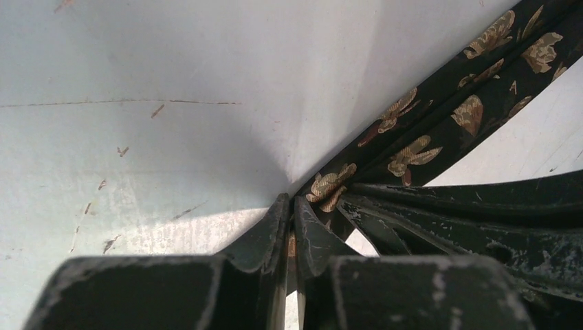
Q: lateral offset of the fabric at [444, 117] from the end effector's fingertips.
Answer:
Maybe 8.6 centimetres to the right.
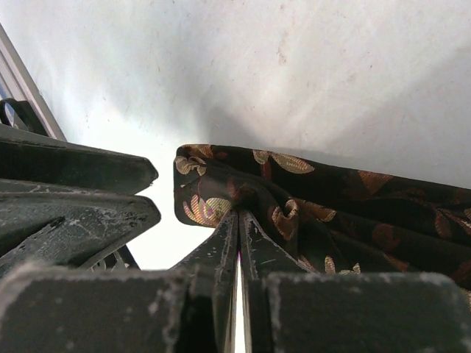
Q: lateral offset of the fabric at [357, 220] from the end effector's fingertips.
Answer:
Maybe 4.5 centimetres to the right.
